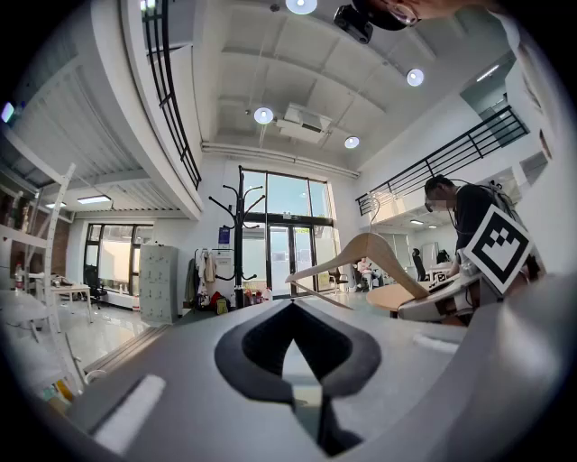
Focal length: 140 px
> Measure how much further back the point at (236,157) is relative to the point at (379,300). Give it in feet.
Something like 9.9 feet.
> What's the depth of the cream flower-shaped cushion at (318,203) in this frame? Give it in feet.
I don't see any cream flower-shaped cushion in this image.
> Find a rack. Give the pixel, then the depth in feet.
(239,235), 2.5 feet
